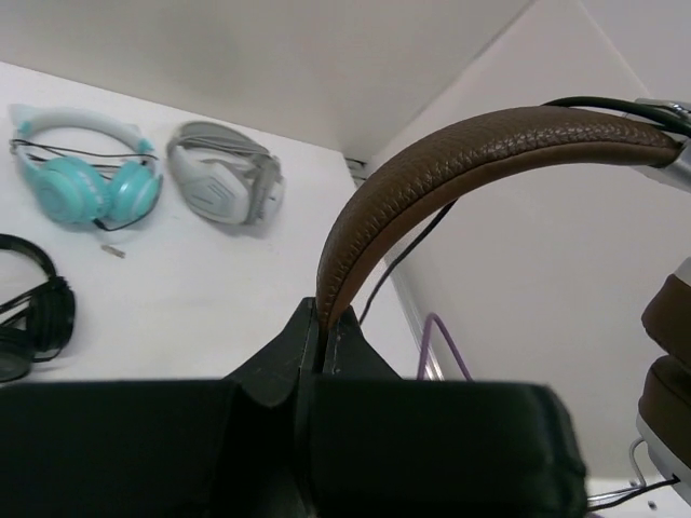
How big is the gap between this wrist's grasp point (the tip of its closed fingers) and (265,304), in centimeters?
55.5

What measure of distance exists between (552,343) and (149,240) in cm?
70.3

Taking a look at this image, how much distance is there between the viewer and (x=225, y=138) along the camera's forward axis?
0.747 meters

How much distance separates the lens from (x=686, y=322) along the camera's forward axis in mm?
151

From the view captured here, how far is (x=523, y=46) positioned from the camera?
0.823 meters

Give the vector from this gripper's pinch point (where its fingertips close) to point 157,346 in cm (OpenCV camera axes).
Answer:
(-23.9, 9.3, 39.8)

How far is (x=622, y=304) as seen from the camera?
2.249 ft

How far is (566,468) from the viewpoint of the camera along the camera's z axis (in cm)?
3.0

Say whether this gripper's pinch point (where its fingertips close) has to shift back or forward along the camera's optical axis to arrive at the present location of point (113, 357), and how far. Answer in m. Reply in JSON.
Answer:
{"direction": "forward", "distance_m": 0.360}

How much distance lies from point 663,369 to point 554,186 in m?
0.684

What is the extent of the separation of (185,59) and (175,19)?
0.073 meters

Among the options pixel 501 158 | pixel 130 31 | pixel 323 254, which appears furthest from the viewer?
pixel 130 31

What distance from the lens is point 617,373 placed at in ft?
2.258

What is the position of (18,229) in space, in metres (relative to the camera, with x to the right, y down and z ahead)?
(-0.400, -0.041, 0.513)

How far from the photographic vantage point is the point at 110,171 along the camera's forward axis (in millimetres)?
611

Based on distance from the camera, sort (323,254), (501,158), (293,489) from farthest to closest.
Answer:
(323,254)
(501,158)
(293,489)

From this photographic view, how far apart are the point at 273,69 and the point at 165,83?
18.9cm

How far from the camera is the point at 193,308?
1.990 feet

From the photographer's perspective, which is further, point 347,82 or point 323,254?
point 347,82

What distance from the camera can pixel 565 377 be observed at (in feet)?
2.459

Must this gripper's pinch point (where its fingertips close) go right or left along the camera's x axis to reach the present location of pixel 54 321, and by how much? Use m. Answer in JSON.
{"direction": "left", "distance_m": 0.294}

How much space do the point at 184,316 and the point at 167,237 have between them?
0.421ft

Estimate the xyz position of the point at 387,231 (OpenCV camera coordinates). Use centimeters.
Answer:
(1.0, -0.8, 10.7)

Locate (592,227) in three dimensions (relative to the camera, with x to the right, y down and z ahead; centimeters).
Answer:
(42.4, -6.1, 72.3)

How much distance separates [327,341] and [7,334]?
0.442 metres

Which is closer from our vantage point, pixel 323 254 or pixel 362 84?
pixel 323 254

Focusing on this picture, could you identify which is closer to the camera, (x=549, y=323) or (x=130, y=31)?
(x=130, y=31)
